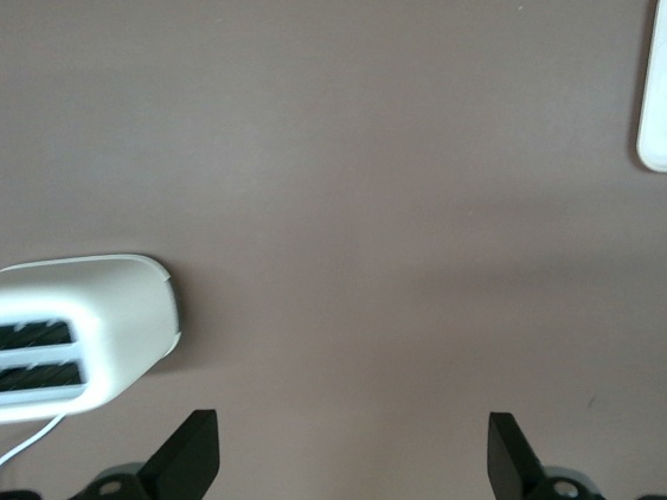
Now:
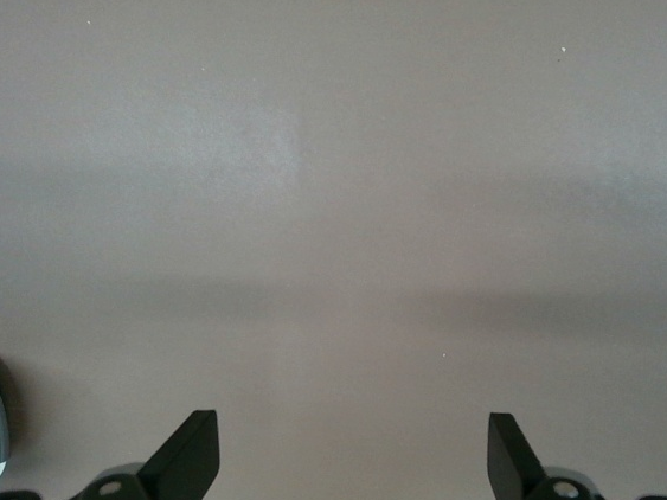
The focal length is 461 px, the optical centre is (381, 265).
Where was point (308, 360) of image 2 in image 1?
[382, 229]
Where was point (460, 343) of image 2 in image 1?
[479, 203]
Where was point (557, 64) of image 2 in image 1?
[517, 17]
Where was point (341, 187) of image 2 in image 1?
[394, 109]
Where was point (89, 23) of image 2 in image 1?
[220, 19]
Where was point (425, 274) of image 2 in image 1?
[452, 159]
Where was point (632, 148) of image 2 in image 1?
[568, 64]
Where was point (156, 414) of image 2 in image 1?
[280, 285]
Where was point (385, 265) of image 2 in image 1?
[426, 157]
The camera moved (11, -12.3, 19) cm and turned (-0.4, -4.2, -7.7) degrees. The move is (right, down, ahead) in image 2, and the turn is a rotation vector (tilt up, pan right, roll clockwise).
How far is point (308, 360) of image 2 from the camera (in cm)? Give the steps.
In image 1: (382, 229)
Lens distortion: small
Without the rotation = (382, 229) rotated by (0.4, 4.2, 7.7) degrees = (421, 228)
Disparity in y = 228 − 360 = -132 px
Pixels from centre = 228 − 265 = -37 px
Depth = (focal length × move down − pixels from centre × move ahead) ÷ disparity = (461 × (-12.3) − (-37) × 19) ÷ (-132) = (-5670.3 − (-703)) ÷ (-132) = -4967.3 ÷ (-132) = 37.6 cm
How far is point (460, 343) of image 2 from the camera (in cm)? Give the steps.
In image 1: (479, 203)
Lens distortion: small
Without the rotation = (479, 203) rotated by (0.4, 4.2, 7.7) degrees = (523, 215)
Disparity in y = 215 − 343 = -128 px
Pixels from centre = 215 − 265 = -50 px
Depth = (focal length × move down − pixels from centre × move ahead) ÷ disparity = (461 × (-12.3) − (-50) × 19) ÷ (-128) = (-5670.3 − (-950)) ÷ (-128) = -4720.3 ÷ (-128) = 36.9 cm
